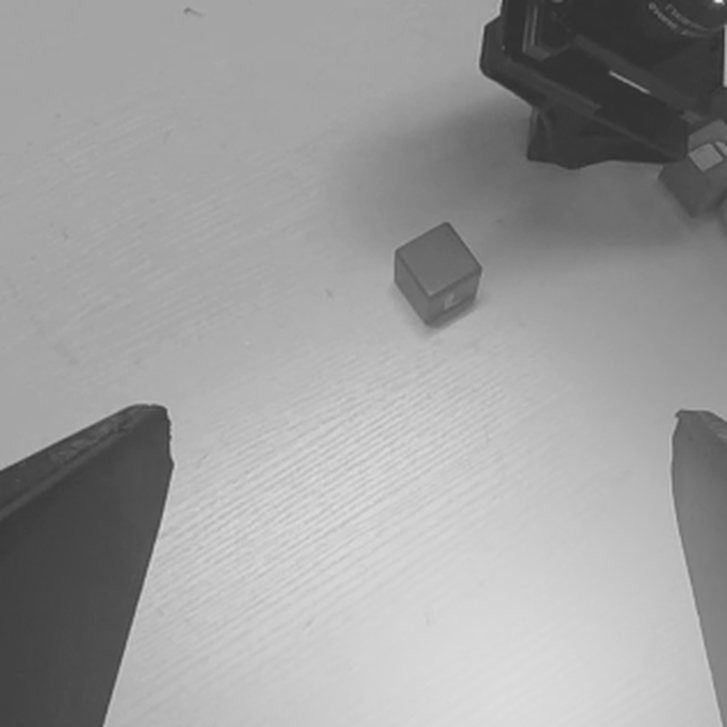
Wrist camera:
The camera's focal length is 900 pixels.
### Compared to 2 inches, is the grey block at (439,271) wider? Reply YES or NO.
NO

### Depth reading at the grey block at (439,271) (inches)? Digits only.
15.6

